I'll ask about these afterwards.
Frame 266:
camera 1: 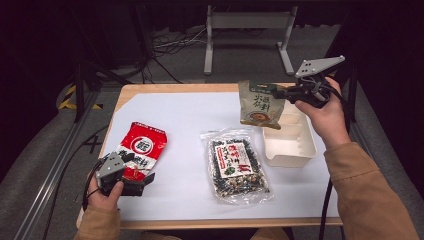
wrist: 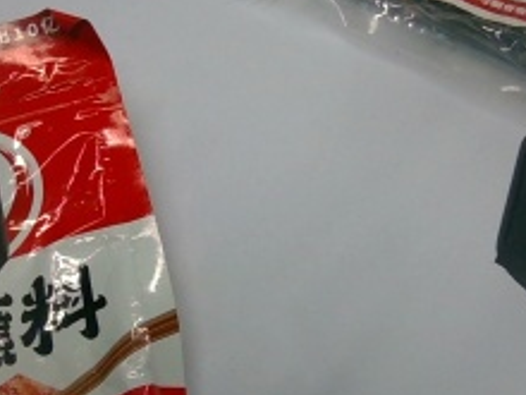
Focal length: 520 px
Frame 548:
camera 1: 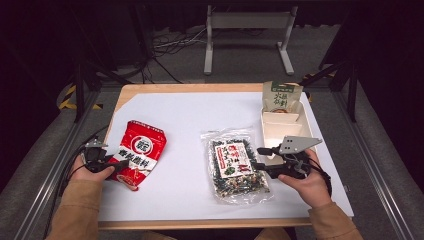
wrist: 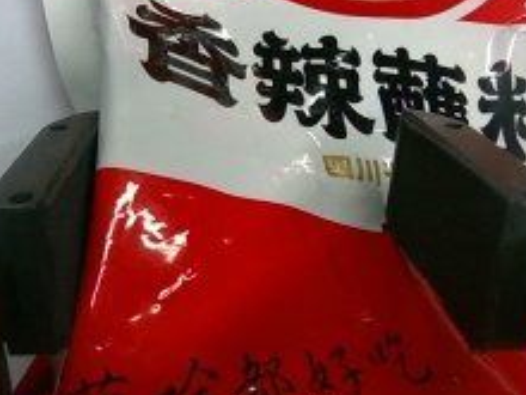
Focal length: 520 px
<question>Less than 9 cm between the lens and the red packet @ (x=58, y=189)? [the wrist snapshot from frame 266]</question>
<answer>no</answer>
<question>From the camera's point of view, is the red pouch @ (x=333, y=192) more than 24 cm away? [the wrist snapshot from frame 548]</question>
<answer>no</answer>
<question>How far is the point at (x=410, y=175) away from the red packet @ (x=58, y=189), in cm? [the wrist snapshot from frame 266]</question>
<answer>13.7 cm</answer>
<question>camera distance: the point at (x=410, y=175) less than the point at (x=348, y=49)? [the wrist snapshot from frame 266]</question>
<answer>yes</answer>
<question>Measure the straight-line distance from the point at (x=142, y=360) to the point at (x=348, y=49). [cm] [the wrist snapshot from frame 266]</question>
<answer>18.9 cm</answer>
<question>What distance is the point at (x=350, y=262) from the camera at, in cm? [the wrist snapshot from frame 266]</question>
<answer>18.7 cm</answer>
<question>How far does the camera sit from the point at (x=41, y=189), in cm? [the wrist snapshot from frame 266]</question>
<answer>17.8 cm</answer>
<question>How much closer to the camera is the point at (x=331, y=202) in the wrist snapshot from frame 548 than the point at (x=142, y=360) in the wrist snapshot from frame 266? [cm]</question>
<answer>4.7 cm</answer>
